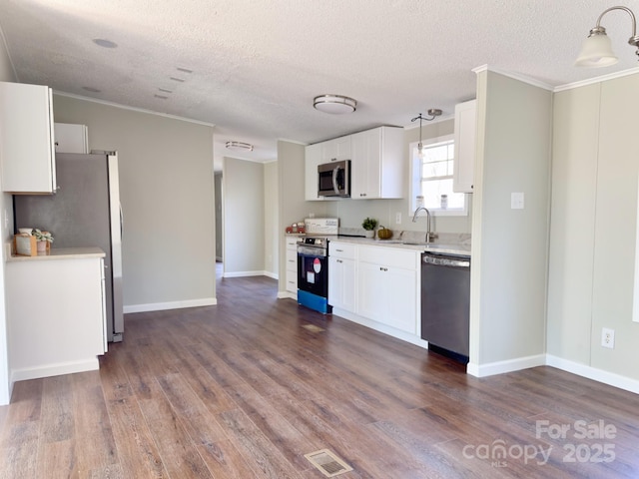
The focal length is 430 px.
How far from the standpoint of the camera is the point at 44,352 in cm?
313

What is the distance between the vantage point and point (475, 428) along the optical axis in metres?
2.36

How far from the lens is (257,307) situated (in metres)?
5.45

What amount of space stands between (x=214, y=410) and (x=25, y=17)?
2.87 m

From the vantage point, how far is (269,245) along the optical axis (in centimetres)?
819

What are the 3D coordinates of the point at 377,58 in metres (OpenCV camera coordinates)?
(0.40, -1.25, 2.95)

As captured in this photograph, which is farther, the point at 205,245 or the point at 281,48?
the point at 205,245

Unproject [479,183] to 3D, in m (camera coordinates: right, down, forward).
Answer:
(1.14, -0.40, 3.04)

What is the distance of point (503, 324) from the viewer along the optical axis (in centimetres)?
319

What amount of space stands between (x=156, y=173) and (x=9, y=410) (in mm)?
3250

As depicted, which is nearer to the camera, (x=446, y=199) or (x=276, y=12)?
(x=276, y=12)

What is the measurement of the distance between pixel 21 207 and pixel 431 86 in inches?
143

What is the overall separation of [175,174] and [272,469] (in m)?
4.21

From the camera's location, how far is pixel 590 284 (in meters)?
3.10

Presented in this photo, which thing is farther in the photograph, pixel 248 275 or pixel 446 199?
pixel 248 275

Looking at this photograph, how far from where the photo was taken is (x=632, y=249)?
2840 mm

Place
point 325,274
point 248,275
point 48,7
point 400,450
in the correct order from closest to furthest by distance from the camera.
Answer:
point 400,450
point 48,7
point 325,274
point 248,275

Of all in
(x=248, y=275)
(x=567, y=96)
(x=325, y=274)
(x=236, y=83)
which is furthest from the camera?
(x=248, y=275)

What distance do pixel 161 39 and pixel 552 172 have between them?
3081 mm

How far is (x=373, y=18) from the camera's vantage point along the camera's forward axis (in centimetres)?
238

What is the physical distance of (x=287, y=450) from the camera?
2.13 metres

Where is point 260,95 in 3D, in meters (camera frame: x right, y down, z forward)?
(-0.57, -1.39, 4.11)

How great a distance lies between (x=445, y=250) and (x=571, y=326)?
1078mm
